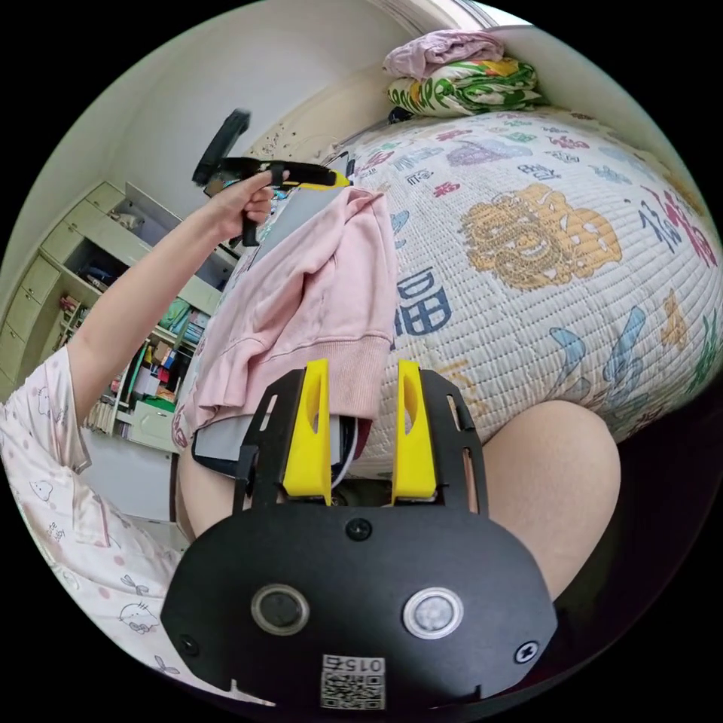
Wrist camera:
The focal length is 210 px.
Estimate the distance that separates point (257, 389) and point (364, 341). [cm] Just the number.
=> 19.9
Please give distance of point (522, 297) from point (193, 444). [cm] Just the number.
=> 75.4
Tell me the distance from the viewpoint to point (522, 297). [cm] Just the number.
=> 17.1
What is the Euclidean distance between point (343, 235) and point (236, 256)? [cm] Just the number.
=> 268.2
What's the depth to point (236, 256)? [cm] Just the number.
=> 224.7
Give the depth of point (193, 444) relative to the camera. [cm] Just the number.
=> 46.7
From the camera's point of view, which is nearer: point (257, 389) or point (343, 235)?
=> point (257, 389)
